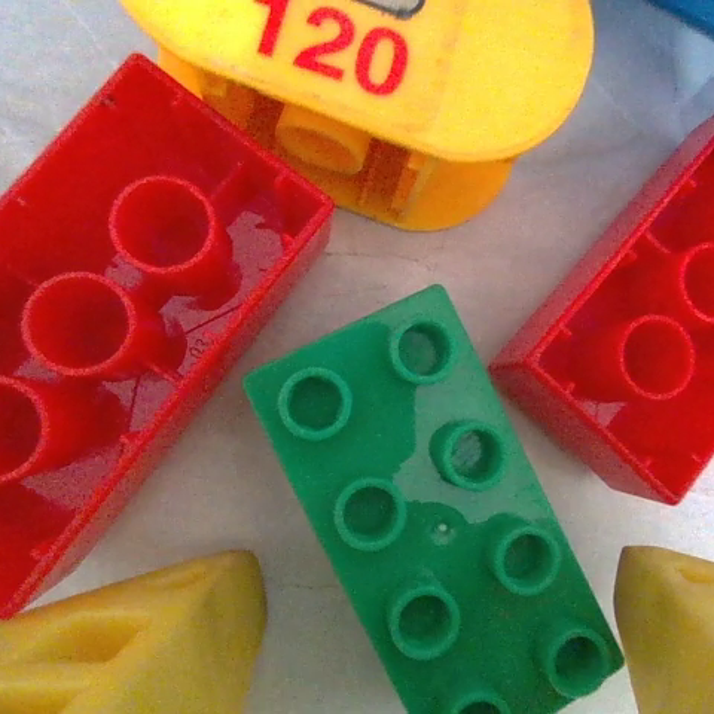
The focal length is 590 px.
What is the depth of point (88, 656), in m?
0.071
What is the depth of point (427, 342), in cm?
8.4
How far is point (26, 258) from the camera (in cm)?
7.5
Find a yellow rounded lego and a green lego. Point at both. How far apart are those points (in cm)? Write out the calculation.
Yellow rounded lego: at (405, 104), depth ≈ 7.2 cm
Green lego: at (412, 476), depth ≈ 8.0 cm
Gap across the image ≈ 4.8 cm
Depth gap = 8.0 - 7.2 = 0.8 cm
Distance = √(gap across the image² + depth gap²) = √(4.8² + 0.8²) = 4.9 cm
